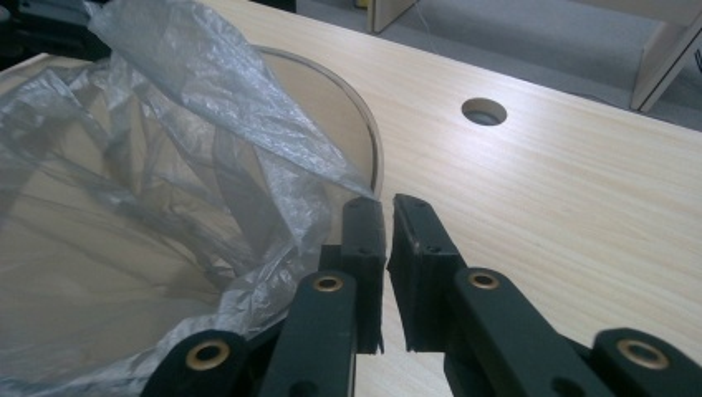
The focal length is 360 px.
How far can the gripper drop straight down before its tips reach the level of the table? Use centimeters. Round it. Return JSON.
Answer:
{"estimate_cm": 16}
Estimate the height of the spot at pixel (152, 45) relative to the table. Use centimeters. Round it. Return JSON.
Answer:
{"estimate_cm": 17}
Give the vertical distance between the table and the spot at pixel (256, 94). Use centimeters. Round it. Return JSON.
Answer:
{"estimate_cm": 15}
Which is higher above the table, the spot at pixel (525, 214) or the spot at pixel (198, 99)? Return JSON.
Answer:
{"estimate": "spot at pixel (198, 99)"}
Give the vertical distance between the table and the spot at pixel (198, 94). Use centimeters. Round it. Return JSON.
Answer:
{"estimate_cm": 15}
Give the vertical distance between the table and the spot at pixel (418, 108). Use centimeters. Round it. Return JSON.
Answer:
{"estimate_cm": 0}
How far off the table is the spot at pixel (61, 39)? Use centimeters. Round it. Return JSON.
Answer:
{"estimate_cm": 17}
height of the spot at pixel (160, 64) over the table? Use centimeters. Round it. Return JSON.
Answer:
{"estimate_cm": 16}
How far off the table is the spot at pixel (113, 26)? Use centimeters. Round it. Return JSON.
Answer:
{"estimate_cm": 18}
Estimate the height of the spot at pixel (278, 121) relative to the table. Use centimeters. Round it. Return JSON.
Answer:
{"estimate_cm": 15}
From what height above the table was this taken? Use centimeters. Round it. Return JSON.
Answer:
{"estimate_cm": 25}
